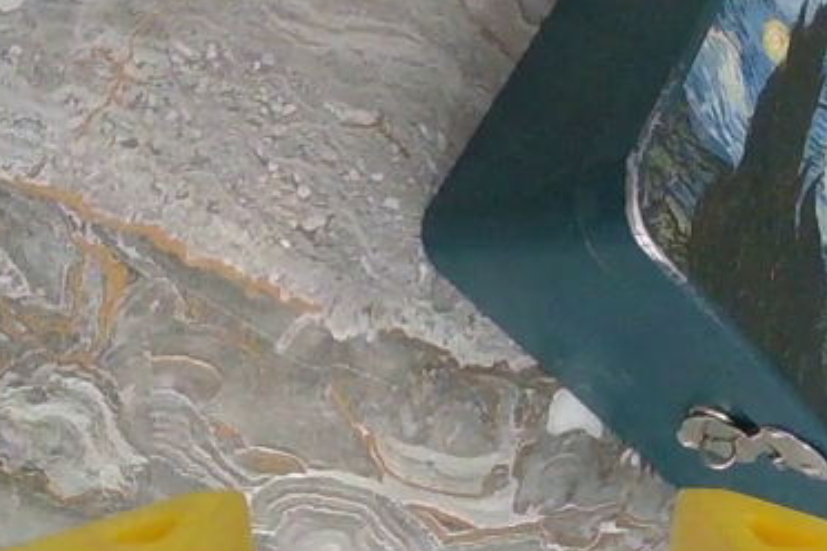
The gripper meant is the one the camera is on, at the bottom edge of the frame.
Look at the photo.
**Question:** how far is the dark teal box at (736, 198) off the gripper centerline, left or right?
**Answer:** Right: 5.8 cm.

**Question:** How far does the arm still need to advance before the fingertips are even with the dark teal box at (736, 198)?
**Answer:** Approx. 9.9 cm.

